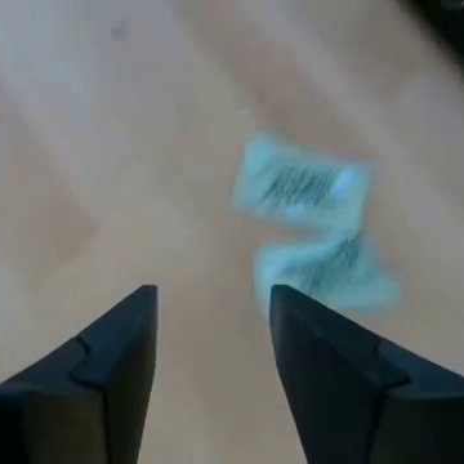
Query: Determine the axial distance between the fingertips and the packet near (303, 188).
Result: It's 0.093m.
